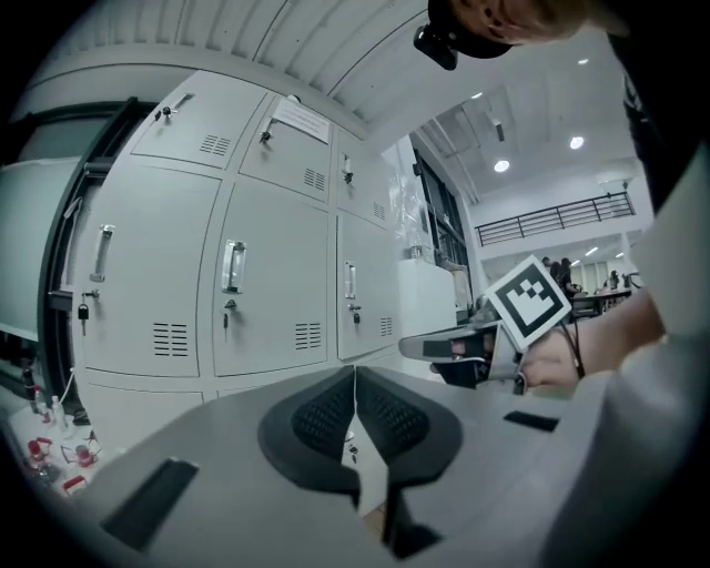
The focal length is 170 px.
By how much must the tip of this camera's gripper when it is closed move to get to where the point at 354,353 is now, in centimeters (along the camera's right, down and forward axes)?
(-0.3, 14.4, 35.0)

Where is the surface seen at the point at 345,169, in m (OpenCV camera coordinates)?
(-0.027, -0.427, 0.552)

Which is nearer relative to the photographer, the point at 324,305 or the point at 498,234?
the point at 324,305

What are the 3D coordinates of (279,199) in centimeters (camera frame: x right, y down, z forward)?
(-18.7, -21.6, 38.0)

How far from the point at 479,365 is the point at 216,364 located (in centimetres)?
42.7

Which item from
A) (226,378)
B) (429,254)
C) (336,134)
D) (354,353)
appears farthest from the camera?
(429,254)

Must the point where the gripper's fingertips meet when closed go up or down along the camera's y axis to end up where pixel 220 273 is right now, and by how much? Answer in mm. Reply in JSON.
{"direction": "up", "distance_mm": 75}

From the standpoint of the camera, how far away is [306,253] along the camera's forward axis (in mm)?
415

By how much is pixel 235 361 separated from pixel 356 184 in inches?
25.86

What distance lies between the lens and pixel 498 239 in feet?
15.730

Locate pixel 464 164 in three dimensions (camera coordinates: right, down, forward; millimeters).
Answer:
(3436, -3694, 3977)

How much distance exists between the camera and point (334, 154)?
528 millimetres

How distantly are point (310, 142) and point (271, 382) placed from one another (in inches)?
28.01

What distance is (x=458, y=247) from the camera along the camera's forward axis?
169.01 inches

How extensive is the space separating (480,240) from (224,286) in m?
7.285

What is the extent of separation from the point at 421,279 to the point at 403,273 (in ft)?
0.255

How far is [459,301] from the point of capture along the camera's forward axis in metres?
2.423

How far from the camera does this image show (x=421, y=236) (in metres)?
0.914

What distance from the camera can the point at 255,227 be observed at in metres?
0.339

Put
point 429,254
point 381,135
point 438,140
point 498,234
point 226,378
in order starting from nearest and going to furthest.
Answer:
point 226,378 → point 381,135 → point 429,254 → point 438,140 → point 498,234

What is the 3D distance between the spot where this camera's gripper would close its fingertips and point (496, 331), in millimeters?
142

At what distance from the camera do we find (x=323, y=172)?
1.585ft

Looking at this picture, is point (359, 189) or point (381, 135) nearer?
point (359, 189)

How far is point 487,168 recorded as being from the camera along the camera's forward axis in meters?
4.020

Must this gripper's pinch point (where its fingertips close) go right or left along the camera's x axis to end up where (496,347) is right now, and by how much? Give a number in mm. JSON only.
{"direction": "right", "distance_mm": 125}

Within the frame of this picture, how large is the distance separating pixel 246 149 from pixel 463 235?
613.0 centimetres

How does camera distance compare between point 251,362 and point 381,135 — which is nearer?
point 251,362
